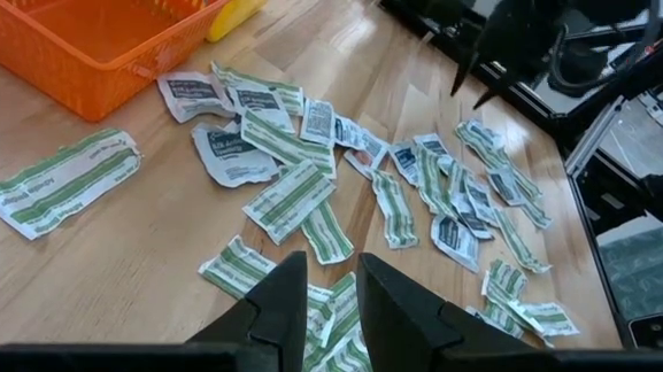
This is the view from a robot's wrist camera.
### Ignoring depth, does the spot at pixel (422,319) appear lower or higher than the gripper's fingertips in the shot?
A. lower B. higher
A

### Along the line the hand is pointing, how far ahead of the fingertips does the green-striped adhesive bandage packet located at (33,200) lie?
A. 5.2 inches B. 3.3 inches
B

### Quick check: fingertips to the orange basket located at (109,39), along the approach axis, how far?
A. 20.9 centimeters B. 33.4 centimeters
A

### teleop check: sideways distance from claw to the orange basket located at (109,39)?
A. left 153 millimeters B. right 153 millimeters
A

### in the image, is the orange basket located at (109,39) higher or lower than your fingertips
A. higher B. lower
A

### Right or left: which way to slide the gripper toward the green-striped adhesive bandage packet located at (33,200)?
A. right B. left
B

